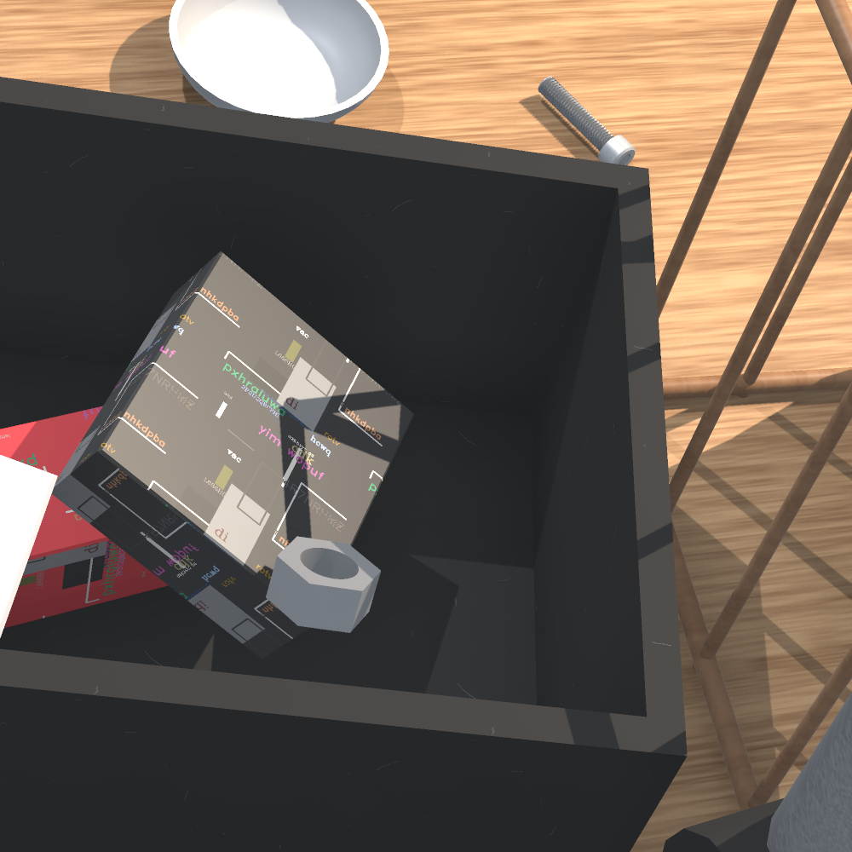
> How far into the scene is the bowl @ (280, 54), counting from the camera? In inches, please. Return JSON.
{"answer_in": 32.9}
> depth from camera for the box @ (233, 449)
In inches, please. Return JSON.
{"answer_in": 24.8}
> Looking at this photo, what's the depth of the spot at pixel (643, 279)? In inches, please. Return JSON.
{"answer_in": 25.4}
> What's the depth of the spot at pixel (823, 536) in this frame? In inches, please. Return JSON.
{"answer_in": 29.7}
> From this vantage point, how far off is the nut @ (323, 584)? In inches, please. Return JSON.
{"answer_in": 23.4}
> Which sits in front relative to the camera, the bolt @ (587, 124) or the spot at pixel (203, 343)? Return JSON.
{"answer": "spot at pixel (203, 343)"}
> What depth does the camera see the spot at pixel (192, 485) at? In inches, please. Return JSON.
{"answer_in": 24.2}
